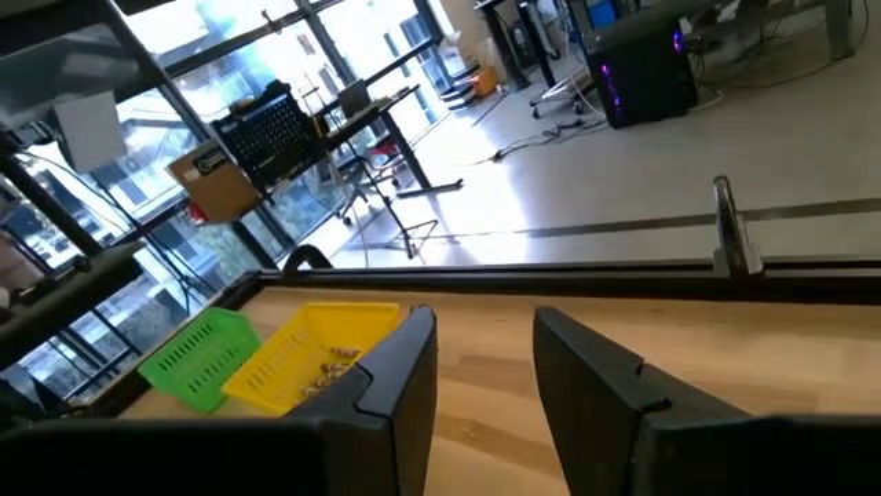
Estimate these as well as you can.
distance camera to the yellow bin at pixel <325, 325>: 1.5 feet
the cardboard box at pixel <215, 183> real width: 0.9 feet
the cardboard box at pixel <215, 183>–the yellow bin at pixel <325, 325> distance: 6.9 feet
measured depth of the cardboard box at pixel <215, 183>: 7.4 feet
